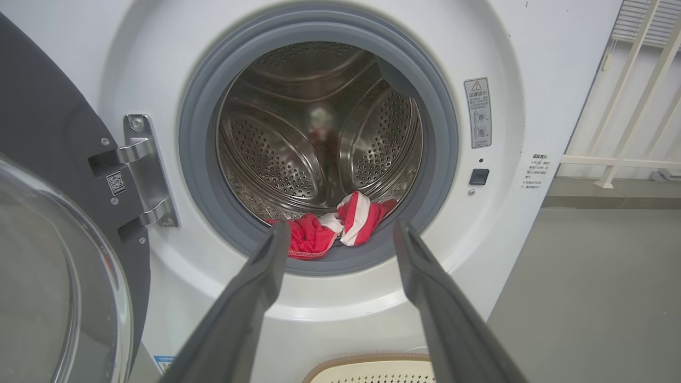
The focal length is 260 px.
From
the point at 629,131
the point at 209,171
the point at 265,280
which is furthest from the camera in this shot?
the point at 629,131

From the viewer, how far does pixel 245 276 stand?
79 mm

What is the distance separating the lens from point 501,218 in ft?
1.161

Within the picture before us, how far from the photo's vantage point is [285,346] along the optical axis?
44.5 centimetres

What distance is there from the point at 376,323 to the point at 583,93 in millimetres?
421

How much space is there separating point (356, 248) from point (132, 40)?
1.202 feet

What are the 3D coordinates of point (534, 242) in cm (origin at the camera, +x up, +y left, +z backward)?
(-14.9, -80.0, -105.3)

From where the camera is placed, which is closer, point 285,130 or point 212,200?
point 212,200

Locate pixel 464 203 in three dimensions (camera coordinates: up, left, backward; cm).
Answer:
(0.4, -17.2, -35.9)

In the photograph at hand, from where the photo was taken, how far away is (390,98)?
61.6 centimetres

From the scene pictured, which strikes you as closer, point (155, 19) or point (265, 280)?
point (265, 280)

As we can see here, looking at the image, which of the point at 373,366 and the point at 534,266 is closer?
the point at 373,366

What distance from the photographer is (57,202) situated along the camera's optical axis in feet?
0.456

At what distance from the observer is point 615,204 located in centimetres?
132.9

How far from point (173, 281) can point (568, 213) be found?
1.685 metres

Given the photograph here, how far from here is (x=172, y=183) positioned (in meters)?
0.312

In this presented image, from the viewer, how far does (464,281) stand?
1.332 ft

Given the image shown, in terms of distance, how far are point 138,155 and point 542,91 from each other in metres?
0.446

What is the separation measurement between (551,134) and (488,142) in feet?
0.235

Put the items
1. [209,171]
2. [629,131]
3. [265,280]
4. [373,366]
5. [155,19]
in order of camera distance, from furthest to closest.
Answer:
[629,131]
[373,366]
[209,171]
[155,19]
[265,280]

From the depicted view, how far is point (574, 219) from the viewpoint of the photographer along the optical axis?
1.233 metres

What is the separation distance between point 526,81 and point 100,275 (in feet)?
1.382

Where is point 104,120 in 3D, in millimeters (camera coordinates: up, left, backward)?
(90, 248, -258)
